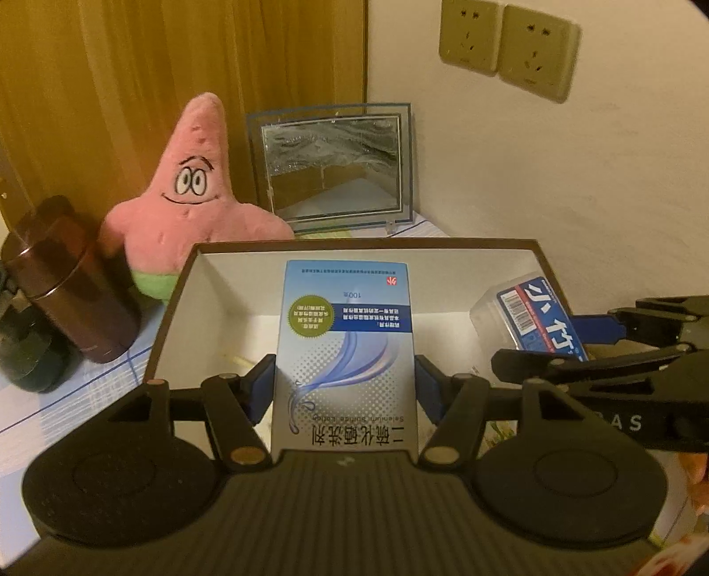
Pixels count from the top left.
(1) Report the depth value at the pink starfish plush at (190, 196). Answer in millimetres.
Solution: 314
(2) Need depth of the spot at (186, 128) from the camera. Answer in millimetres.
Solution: 296
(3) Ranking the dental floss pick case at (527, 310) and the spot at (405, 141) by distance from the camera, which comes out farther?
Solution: spot at (405, 141)
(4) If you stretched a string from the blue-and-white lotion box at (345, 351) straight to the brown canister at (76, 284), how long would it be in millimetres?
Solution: 313
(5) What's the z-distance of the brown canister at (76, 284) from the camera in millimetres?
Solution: 266
